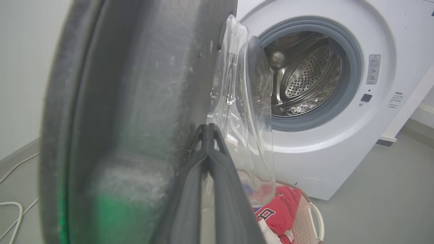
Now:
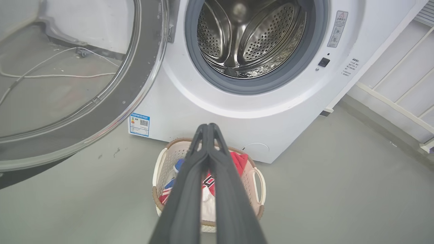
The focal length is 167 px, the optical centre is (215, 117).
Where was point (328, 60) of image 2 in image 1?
[370, 95]
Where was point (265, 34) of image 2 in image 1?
[305, 73]
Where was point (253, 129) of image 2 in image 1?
[303, 163]
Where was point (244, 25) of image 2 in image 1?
[283, 69]
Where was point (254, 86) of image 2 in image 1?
[300, 123]
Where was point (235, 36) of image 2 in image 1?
[276, 78]
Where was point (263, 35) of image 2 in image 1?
[303, 74]
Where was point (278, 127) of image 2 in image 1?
[330, 161]
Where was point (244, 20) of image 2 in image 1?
[283, 65]
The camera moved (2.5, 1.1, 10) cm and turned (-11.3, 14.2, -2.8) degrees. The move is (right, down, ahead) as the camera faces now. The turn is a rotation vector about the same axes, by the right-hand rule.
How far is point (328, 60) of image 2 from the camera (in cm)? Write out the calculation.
Same point in image 1: (370, 95)
Lens distortion: too large to triangulate
Depth ≈ 44.1 cm
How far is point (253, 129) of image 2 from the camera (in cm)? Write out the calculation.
Same point in image 1: (303, 163)
Lens distortion: small
Corrected for the turn = (303, 163) rotated by (11.3, -14.2, 2.8) degrees = (252, 129)
Parallax in x = 252 - 253 = -1 px, too small to triangulate
Depth ≈ 59.7 cm
